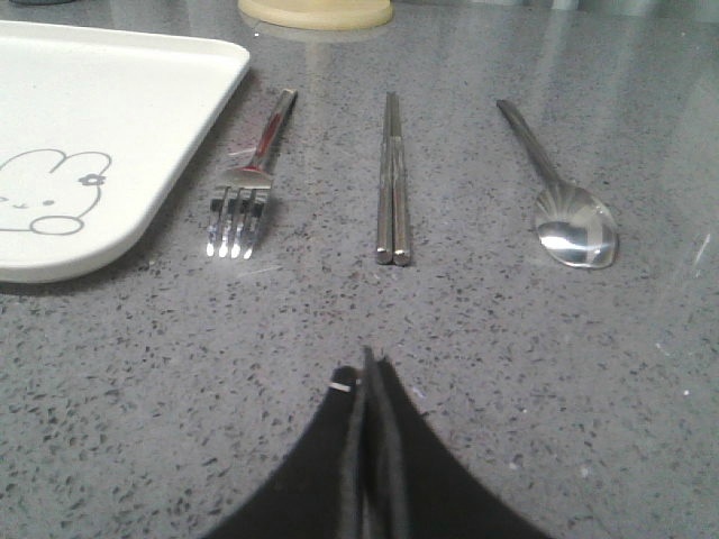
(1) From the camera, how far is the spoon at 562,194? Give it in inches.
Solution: 10.7
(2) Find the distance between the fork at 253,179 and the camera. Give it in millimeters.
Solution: 243
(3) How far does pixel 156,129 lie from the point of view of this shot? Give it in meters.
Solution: 0.306
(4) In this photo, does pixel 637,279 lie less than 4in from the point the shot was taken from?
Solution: No.
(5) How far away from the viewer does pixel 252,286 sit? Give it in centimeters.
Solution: 20.7
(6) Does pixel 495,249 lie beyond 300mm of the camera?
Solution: No.
